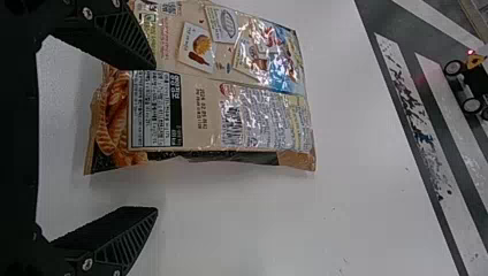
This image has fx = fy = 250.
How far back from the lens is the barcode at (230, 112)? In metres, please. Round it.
0.21 metres
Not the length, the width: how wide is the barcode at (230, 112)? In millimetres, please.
17 millimetres
